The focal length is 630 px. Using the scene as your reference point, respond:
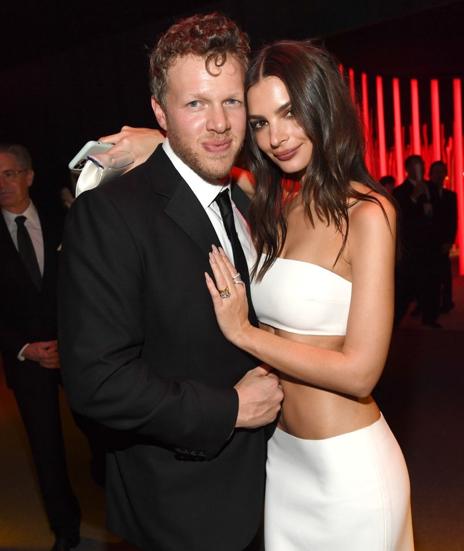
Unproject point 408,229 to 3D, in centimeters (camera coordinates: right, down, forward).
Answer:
(211, -55, 747)

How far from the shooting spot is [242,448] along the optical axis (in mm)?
1804

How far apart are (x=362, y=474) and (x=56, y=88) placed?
22.3ft

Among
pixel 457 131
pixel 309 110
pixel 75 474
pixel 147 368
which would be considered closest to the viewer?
pixel 147 368

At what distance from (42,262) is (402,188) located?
524cm

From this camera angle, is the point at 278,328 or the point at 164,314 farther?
the point at 278,328

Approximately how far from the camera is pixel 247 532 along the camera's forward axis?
1.78 m

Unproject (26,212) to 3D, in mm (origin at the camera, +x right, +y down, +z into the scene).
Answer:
(-1072, -329, 3270)

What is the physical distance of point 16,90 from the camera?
301 inches

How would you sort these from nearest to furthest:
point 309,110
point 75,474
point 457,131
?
point 309,110 → point 75,474 → point 457,131

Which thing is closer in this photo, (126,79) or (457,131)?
(126,79)

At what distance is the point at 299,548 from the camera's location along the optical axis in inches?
76.9

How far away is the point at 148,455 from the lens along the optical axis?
1.73 m

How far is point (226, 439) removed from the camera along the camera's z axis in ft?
5.40

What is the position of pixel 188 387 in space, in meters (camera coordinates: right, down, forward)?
(-0.11, 0.29, 1.61)

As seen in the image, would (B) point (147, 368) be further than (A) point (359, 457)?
No

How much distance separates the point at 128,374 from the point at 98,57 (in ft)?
20.8

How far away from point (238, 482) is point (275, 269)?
65 cm

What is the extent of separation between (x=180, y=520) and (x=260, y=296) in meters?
0.71

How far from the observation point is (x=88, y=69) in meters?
7.25

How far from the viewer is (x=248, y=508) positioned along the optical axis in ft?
5.94

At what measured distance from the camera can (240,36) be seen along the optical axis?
181 cm

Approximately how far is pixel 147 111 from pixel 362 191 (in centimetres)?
543
